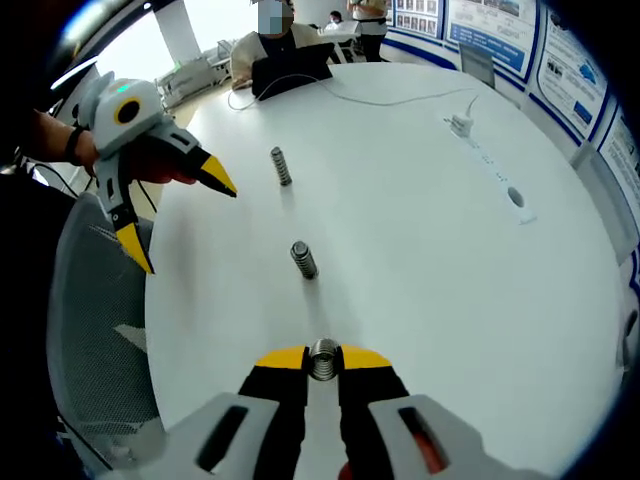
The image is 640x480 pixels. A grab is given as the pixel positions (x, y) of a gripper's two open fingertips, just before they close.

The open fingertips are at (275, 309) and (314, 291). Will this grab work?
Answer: No

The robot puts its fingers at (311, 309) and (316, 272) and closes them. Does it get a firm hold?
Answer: No

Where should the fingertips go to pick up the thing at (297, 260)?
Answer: [[287, 271], [324, 254]]

